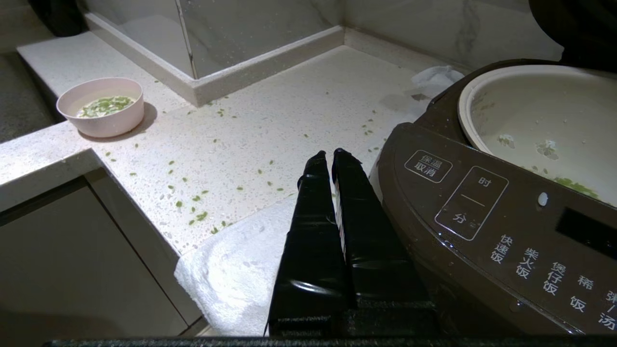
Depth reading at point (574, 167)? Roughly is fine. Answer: Approximately 344 millimetres.
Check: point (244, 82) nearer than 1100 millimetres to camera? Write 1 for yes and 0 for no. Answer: 1
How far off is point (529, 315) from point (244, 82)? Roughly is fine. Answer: It comes to 576 millimetres.
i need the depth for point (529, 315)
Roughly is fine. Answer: About 118 millimetres.
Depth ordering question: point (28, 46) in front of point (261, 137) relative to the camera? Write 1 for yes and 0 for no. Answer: 0
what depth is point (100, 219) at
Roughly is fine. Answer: That's 565 millimetres.
